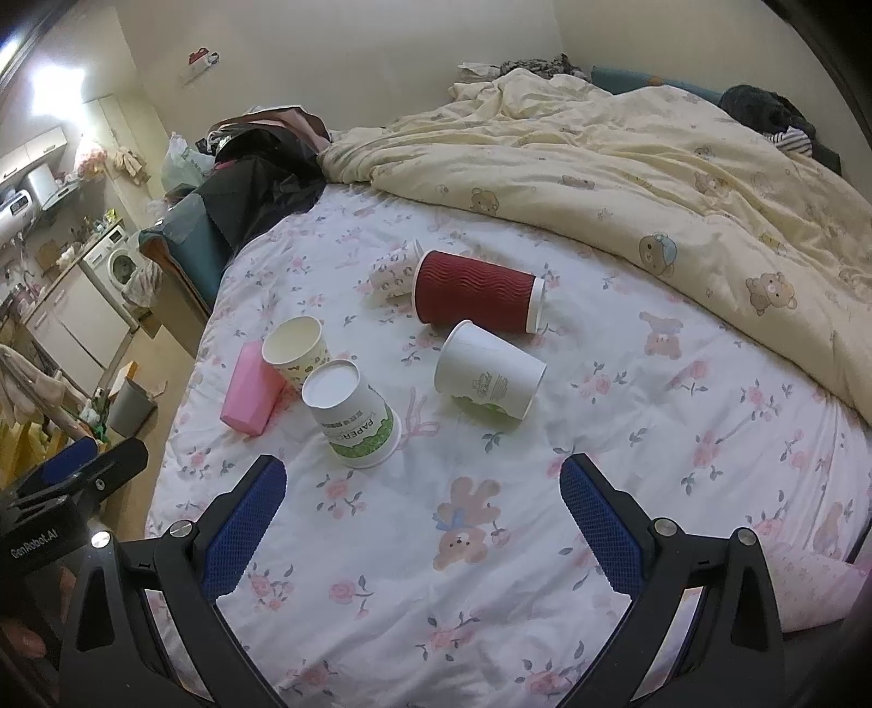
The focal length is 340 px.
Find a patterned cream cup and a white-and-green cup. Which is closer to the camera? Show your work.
Patterned cream cup: pixel (298, 347), depth ≈ 32.6 cm
White-and-green cup: pixel (487, 376), depth ≈ 26.3 cm
Compare the depths: 26.3 < 32.6
Closer to the camera: white-and-green cup
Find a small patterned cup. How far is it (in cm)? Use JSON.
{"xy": [391, 273], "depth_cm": 41.0}
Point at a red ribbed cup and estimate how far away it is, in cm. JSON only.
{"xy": [475, 299], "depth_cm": 32.8}
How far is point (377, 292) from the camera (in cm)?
42.6
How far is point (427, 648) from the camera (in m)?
0.165
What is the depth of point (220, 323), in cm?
49.8
